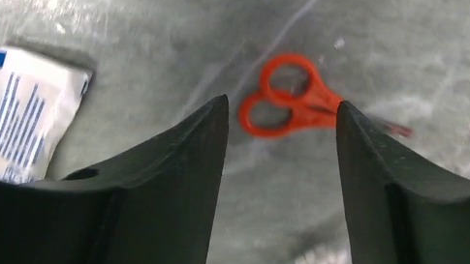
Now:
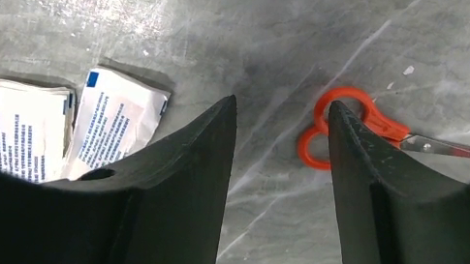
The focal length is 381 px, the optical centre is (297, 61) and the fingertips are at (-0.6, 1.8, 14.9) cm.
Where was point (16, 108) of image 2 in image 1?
out of view
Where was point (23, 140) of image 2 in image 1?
out of view
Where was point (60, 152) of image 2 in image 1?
out of view
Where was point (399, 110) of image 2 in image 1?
[332, 83]
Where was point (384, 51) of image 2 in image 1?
[314, 24]
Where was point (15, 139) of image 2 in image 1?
out of view
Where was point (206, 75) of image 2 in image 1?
[131, 53]
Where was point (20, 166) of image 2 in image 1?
out of view
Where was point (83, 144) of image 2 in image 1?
out of view
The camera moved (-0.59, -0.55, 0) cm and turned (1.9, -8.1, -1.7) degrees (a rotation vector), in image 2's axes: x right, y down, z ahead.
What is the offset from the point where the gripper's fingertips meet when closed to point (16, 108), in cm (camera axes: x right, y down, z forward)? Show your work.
Match in image 1: out of view, so can't triangulate
Estimated depth ≈ 13.5 cm
Right of the camera = (x - centre x) × depth / focal length = (16 - 297) × 13.5 / 381 = -10.0 cm
Down from the camera = (y - centre y) × depth / focal length = (108 - 61) × 13.5 / 381 = 1.7 cm
Offset = (right, down, depth) - fingertips = (-10.0, 1.7, 13.5) - (-0.6, 1.8, 14.9) = (-9.4, -0.1, -1.4) cm
Between the fingers? no
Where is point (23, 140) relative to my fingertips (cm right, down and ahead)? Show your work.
Match in image 1: out of view, so can't triangulate
Estimated depth ≈ 13.8 cm
Right of the camera ≈ -10.1 cm
Down from the camera ≈ 2.9 cm
Offset = (right, down, depth) - fingertips = (-10.1, 2.9, 13.8) - (-0.6, 1.8, 14.9) = (-9.5, 1.1, -1.1) cm
Between the fingers? no
